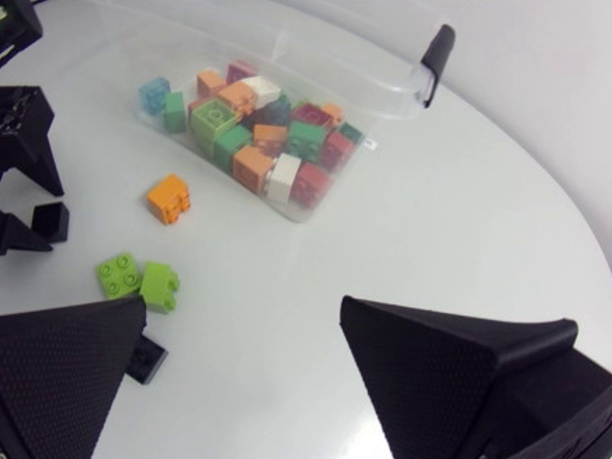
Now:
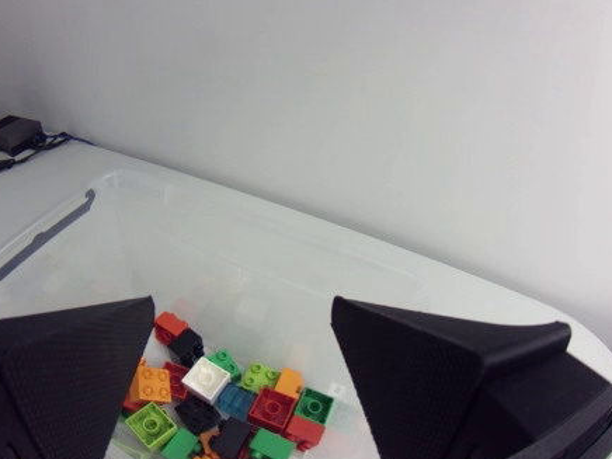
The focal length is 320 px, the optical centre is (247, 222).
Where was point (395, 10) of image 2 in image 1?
out of view
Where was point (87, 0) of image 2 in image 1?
out of view
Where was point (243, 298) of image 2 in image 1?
[303, 29]
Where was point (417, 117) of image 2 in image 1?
out of view
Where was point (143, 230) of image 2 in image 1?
out of view
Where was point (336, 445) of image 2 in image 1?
[364, 182]
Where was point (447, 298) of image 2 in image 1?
[466, 123]
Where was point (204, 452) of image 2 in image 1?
[255, 144]
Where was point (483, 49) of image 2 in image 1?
out of view
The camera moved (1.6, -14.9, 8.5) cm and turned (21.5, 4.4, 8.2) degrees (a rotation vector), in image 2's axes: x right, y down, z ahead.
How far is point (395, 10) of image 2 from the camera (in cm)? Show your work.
Match in image 1: out of view, so can't triangulate
Depth by eye ≈ 30.0 cm
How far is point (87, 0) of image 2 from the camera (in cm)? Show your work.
Match in image 1: out of view, so can't triangulate
Depth by eye ≈ 48.3 cm
